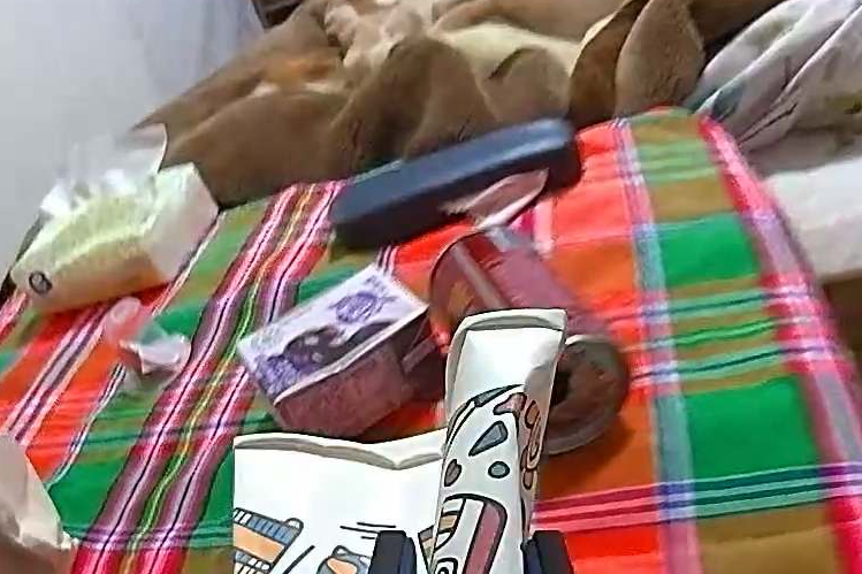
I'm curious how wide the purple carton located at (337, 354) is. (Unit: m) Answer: 0.066 metres
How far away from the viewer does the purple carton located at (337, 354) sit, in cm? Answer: 26.1 centimetres
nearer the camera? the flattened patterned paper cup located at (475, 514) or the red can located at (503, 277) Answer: the flattened patterned paper cup
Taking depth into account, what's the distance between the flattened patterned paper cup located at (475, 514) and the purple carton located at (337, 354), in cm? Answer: 17.0 centimetres
